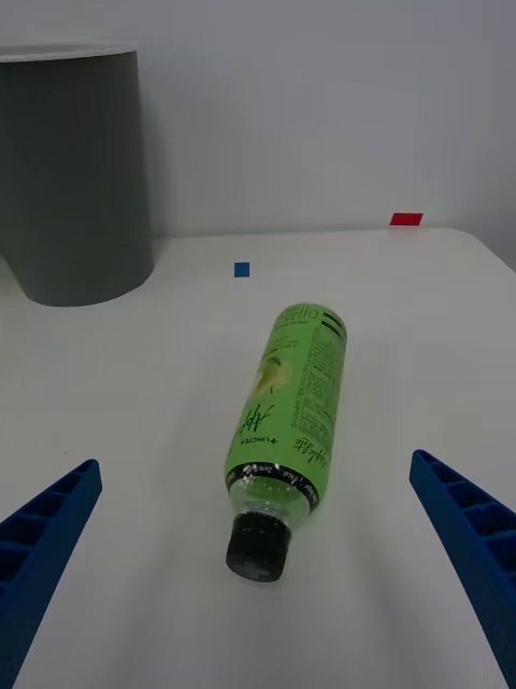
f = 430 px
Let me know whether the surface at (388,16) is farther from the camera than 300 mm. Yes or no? Yes.
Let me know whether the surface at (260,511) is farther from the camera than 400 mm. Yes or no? No.
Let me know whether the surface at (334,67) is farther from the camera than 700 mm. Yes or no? No.
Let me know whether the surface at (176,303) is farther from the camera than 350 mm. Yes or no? Yes.
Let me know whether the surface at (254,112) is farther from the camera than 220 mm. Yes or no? Yes.
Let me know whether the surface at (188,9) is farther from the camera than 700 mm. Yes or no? No.
